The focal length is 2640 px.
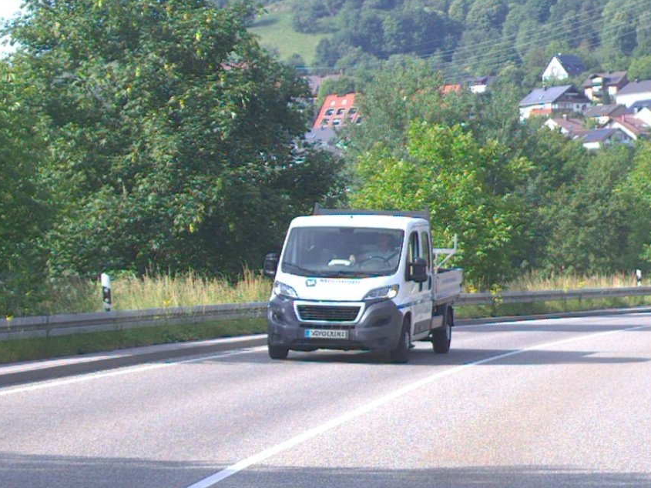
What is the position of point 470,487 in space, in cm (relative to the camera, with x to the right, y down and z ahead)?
(100, 167, 1812)

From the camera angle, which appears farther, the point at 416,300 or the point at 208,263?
the point at 208,263

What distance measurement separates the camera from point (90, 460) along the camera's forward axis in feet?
65.0

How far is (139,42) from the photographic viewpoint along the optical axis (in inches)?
2178

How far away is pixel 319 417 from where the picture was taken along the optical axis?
25.9 metres

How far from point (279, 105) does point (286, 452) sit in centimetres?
3643

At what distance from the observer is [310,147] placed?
5896 cm

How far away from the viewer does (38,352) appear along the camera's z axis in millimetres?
36128

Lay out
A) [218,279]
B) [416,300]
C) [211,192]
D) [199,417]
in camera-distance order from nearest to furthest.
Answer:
[199,417]
[416,300]
[218,279]
[211,192]

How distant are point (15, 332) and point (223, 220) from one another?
1772cm

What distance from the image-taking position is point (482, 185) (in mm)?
72407

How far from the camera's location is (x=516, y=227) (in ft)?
237

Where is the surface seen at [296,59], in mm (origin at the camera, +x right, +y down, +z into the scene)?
(-594, -3815, 55277)

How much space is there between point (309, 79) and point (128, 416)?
30.9 metres

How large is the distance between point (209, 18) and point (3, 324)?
21.0m

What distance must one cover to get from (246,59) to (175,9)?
190 centimetres

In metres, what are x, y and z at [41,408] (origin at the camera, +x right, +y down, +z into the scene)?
(-2.77, 1.60, 25.98)

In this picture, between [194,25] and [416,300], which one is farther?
[194,25]

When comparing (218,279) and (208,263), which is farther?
(208,263)

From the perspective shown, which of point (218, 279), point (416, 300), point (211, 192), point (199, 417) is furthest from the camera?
point (211, 192)

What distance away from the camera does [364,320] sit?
3889 cm

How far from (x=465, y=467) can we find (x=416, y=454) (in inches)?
53.8

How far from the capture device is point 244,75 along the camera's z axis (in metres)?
56.3
